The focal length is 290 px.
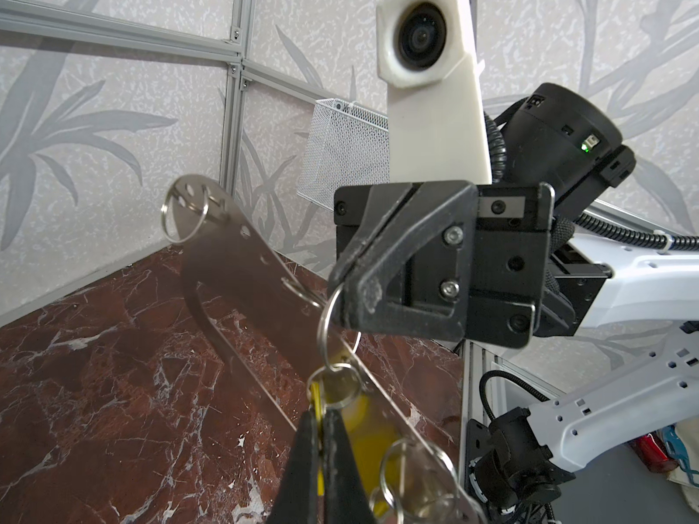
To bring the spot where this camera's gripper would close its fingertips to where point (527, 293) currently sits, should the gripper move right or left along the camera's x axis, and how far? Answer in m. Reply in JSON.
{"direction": "right", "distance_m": 0.088}

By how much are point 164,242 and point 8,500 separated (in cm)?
47.7

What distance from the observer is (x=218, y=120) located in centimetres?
69.1

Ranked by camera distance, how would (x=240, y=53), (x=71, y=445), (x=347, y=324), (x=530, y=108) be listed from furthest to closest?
(x=240, y=53), (x=71, y=445), (x=530, y=108), (x=347, y=324)

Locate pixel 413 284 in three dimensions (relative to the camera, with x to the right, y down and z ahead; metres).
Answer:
(0.027, 0.009, 0.134)

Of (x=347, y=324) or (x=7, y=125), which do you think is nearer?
(x=347, y=324)

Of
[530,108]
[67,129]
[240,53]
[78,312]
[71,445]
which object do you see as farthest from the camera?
[240,53]

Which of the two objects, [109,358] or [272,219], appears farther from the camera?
[272,219]

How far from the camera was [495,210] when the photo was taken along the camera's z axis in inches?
5.65

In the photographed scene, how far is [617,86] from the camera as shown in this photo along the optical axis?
491 millimetres

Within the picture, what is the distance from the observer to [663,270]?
25.0cm

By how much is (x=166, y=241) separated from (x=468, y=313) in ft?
2.36

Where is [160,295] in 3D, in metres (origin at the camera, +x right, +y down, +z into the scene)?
(-0.371, 0.061, 0.542)

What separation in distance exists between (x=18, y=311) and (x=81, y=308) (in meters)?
0.08

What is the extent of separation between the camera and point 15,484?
0.29 metres

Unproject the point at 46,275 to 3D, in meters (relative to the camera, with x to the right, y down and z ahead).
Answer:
(-0.536, 0.023, 0.468)

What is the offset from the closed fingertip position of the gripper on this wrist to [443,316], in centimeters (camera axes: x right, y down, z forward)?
(4.8, -2.9, 3.2)

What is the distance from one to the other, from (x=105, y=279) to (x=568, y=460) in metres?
0.76

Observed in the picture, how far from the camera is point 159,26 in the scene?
1.563 ft

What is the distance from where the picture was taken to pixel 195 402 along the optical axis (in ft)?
1.38

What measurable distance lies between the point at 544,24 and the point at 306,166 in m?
0.44

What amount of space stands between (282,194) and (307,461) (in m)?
0.76

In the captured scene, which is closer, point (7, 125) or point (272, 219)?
point (7, 125)

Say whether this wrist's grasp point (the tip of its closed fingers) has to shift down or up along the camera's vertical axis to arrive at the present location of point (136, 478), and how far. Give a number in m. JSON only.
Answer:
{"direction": "down", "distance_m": 0.196}

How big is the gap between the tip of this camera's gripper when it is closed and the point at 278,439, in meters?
0.40

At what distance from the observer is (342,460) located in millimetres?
72

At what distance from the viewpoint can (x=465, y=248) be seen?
0.426ft
